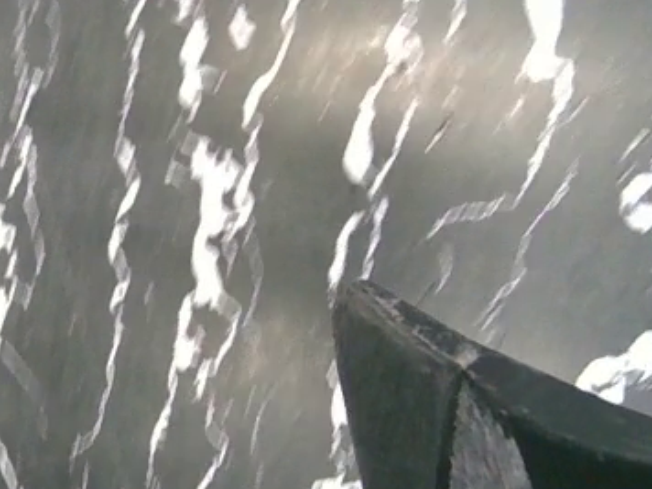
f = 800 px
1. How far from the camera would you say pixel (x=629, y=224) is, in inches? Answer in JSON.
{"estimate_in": 12.3}
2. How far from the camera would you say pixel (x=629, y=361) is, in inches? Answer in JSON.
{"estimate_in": 12.6}
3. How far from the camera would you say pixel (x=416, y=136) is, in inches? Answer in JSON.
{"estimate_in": 12.2}
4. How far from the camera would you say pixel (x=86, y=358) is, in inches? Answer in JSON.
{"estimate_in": 12.9}
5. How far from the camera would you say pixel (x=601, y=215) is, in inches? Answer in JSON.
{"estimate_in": 12.3}
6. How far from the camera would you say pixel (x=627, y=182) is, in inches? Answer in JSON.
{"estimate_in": 12.2}
